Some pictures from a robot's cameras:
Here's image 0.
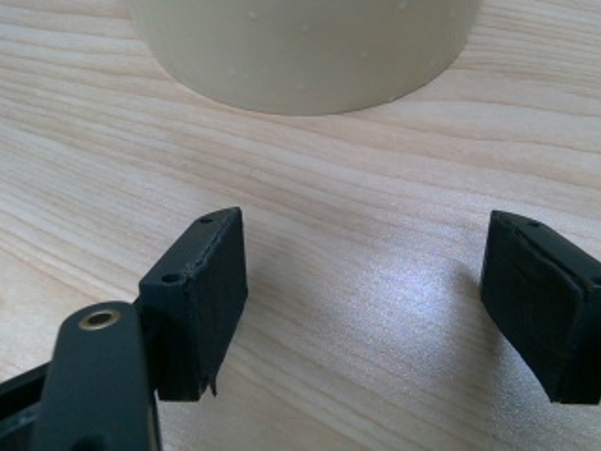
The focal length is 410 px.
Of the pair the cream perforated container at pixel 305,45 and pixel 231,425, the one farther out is the cream perforated container at pixel 305,45.
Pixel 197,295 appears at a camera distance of seven centimetres.
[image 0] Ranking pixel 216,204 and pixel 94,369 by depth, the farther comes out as pixel 216,204.
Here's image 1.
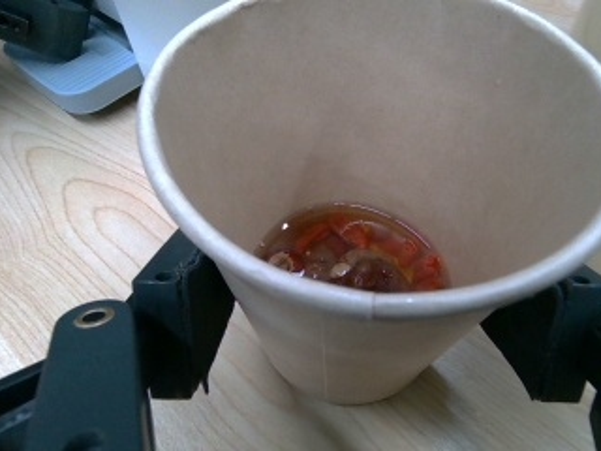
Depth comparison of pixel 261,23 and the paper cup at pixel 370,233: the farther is the paper cup at pixel 370,233.
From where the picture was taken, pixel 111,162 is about seventeen centimetres away.
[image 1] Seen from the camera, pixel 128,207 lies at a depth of sixteen centimetres.
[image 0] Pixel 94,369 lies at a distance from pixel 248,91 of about ten centimetres.
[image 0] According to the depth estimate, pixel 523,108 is thirteen centimetres from the camera.
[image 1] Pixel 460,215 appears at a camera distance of nine centimetres.
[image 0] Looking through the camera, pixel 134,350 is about six centimetres away.
